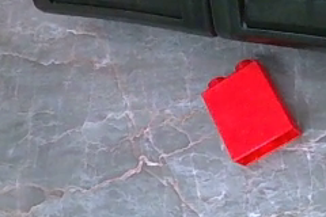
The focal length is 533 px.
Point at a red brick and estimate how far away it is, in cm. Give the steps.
Position in the image: (250, 112)
Opposite edges: (226, 76), (270, 152)
Span in pixels = √((270 - 226)² + (152 - 76)²) = 88 px
Actual span ≈ 4.1 cm
Distance from the camera = focal length · actual span / span in pixels = 533 · 4.1 / 88 = 24.8 cm
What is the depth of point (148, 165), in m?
0.280
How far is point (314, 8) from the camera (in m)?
0.212
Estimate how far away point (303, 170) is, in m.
0.238
